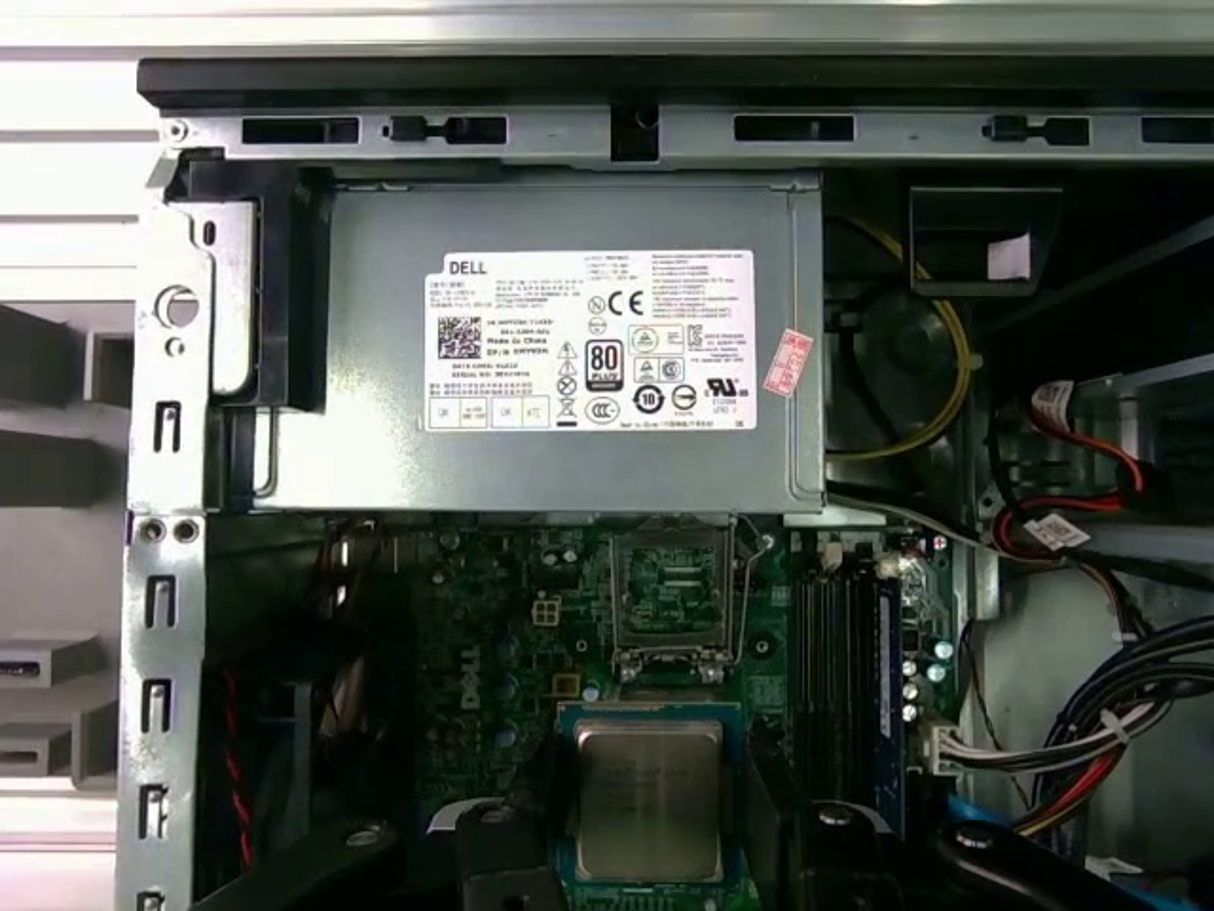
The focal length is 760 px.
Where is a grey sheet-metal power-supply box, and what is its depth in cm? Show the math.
Pixel: (558, 340)
Endpoints: (329, 342), (812, 342)
Span in pixels = 812 - 329 = 483 px
Physical span ≈ 11.3 cm
Distance from the camera = focal length · physical span / span in pixels = 760 · 11.3 / 483 = 17.8 cm
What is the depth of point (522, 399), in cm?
17.6
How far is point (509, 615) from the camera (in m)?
0.314
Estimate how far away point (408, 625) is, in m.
0.257
